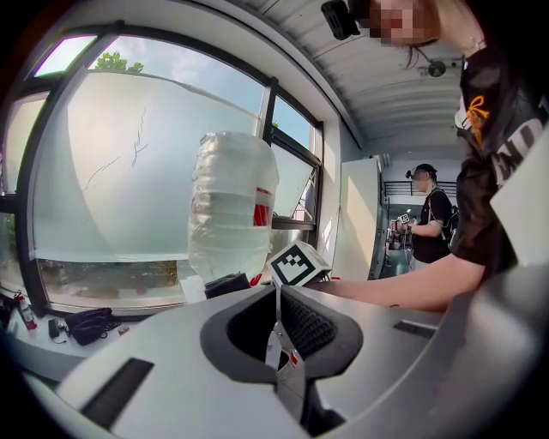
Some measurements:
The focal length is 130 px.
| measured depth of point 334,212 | 147 centimetres |
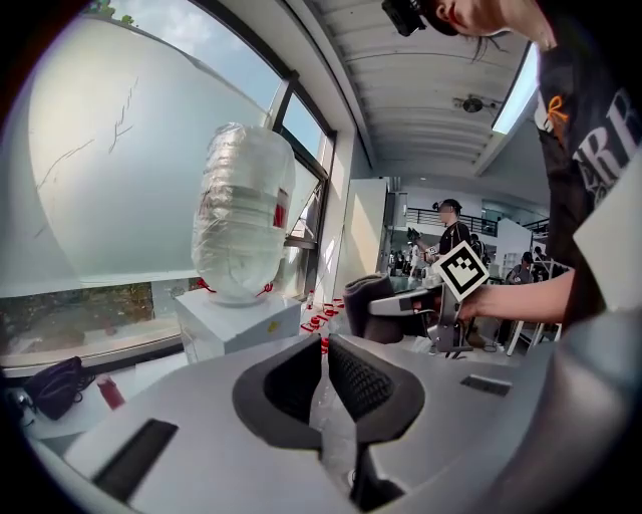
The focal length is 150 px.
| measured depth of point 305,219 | 177 centimetres |
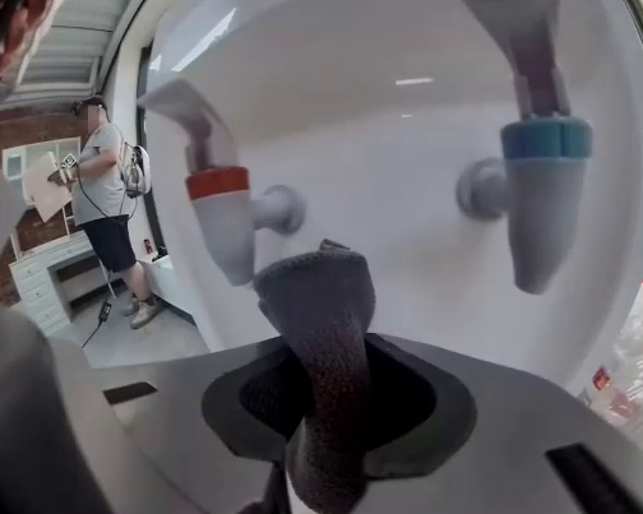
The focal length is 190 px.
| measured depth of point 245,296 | 14 centimetres |
